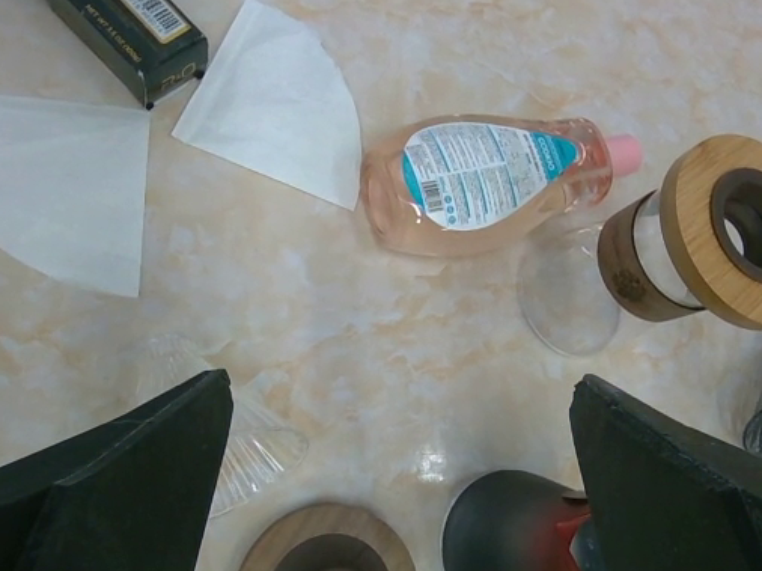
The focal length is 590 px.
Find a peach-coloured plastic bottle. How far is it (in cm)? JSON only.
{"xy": [457, 184], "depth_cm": 34.8}
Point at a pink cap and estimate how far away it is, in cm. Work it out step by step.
Pixel: (624, 148)
Opposite edges: (621, 134), (630, 174)
Span in pixels = √((630 - 621)² + (174 - 134)²) = 41 px
True span ≈ 2.9 cm
Distance from the camera = focal length · true span / span in pixels = 590 · 2.9 / 41 = 41.7 cm
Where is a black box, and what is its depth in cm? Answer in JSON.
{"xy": [112, 5], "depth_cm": 31.6}
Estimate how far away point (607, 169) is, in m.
0.39
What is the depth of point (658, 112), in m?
0.49
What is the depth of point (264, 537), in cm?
30.5
